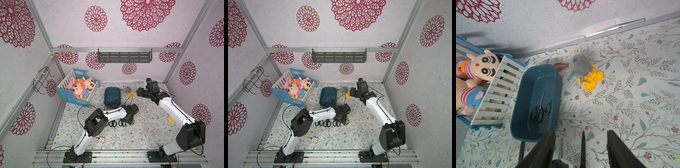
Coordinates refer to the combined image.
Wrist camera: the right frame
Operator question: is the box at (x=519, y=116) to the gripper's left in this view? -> Yep
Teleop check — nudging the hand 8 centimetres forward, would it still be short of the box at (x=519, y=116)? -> Yep
